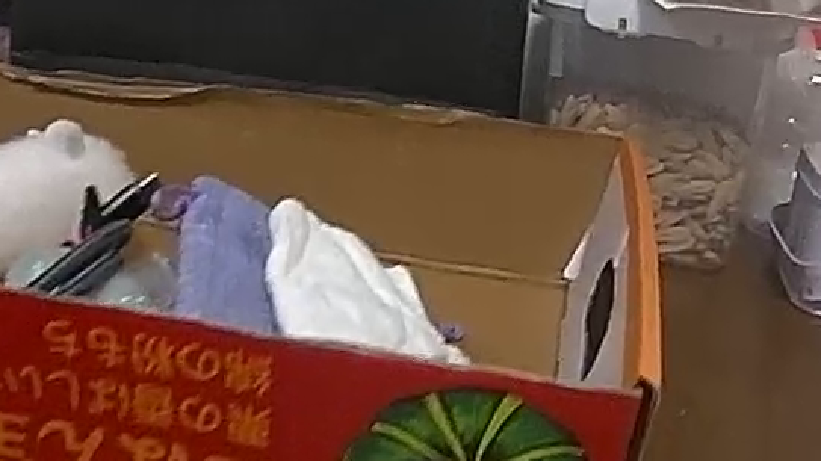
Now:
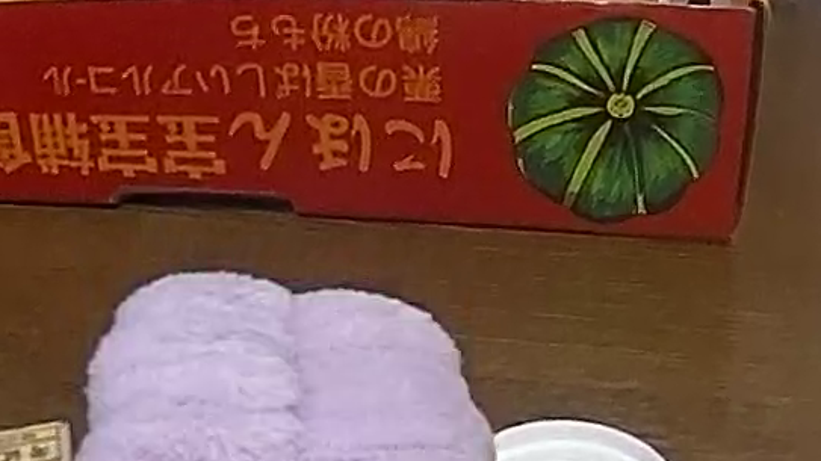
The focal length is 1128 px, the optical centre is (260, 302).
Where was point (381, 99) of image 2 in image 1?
[202, 432]
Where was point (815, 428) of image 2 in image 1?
out of view
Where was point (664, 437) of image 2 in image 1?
out of view
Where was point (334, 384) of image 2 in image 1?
out of view
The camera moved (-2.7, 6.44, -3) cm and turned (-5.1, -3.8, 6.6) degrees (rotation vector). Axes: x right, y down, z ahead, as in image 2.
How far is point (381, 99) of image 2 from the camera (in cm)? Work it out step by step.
Match in image 1: (202, 432)
Lens distortion: small
Corrected for the turn = (202, 432) rotated by (5.1, 3.8, -6.6) degrees = (286, 333)
Disparity in y = 333 - 99 = 234 px
Pixels from centre = 333 - 302 = 31 px
Depth = (focal length × move down - pixels from centre × move ahead) / disparity = (1128 × 6.44 - 31 × (-3)) / 234 = (7264.32 - (-93)) / 234 = 7357.32 / 234 = 31.4 cm
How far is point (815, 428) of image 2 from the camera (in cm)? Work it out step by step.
Match in image 1: out of view, so can't triangulate
Depth ≈ 22.7 cm
